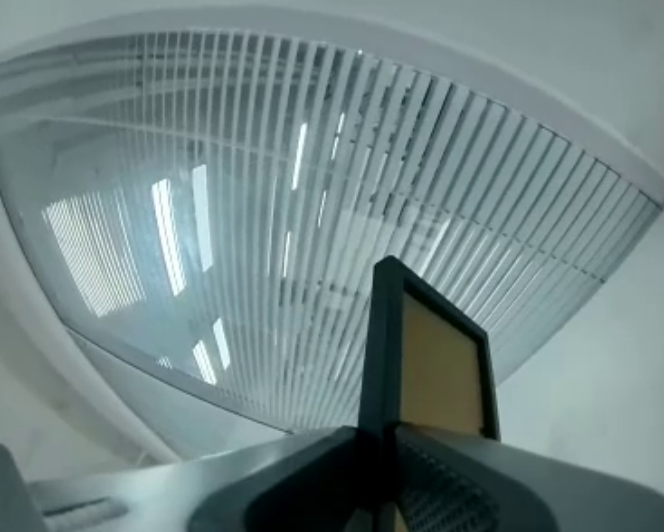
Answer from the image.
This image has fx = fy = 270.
Input: Does the camera see point [156, 295] at a greater distance than point [585, 174]?
Output: yes
Input: If I drew a straight line from point [156, 295] to point [567, 174], how long would it be? [m] Digits only.
Output: 0.871
Input: Using depth, how far is point [134, 315] from point [585, 174]? [m] Digits only.
Output: 1.083
Input: I'd like the distance from the camera to point [254, 111]. [m] Digits only.
Output: 0.364
